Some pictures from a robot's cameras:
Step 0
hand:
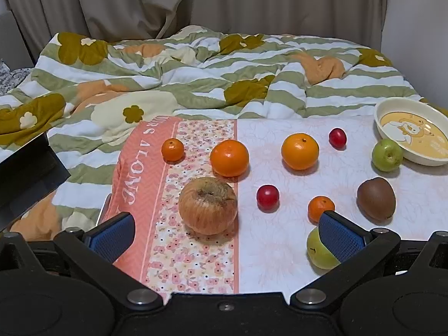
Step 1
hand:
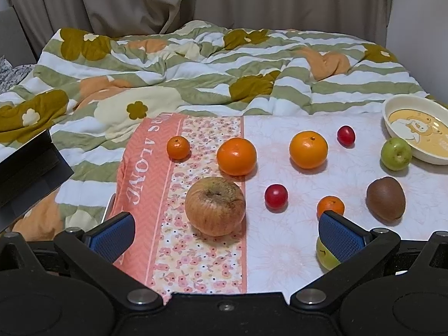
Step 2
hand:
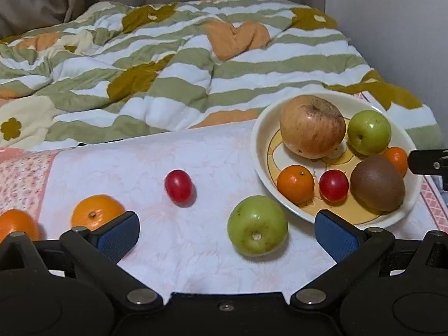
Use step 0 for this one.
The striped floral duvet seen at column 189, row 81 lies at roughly 104 cm from the camera.
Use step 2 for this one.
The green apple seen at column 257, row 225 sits 23 cm from the camera.
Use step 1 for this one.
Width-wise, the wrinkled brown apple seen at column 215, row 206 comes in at 7 cm.
